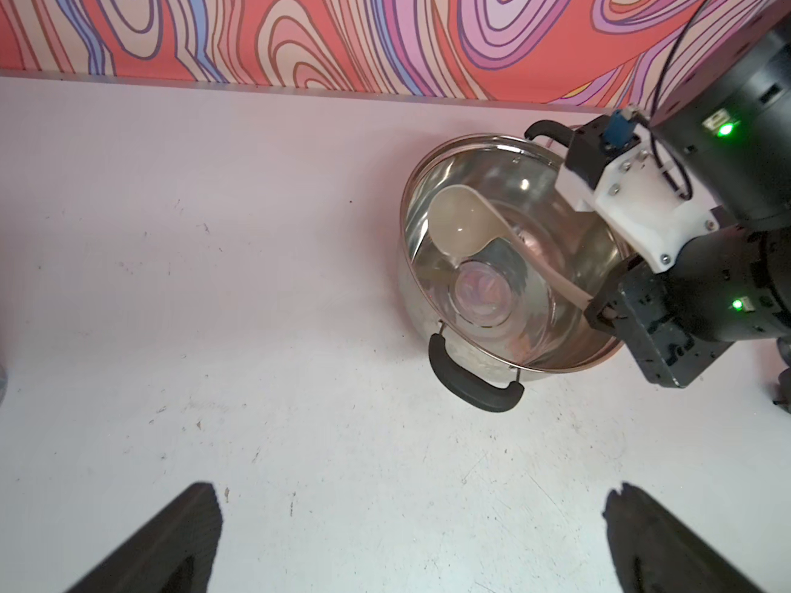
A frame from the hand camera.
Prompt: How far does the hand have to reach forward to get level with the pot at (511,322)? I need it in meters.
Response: It's 0.356m.

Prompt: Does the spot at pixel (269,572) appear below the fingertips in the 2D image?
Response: Yes.

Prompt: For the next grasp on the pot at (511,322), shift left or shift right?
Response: Confirmed: right.

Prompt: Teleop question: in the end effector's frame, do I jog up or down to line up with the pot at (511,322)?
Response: Shift down.

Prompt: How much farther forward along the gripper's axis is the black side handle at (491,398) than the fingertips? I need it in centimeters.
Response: It's 18.1cm.

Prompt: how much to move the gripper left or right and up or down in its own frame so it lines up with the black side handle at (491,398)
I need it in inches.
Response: Shift 2.4in right and 5.2in down.

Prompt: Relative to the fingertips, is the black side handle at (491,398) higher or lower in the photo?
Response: The black side handle at (491,398) is higher in the photo.

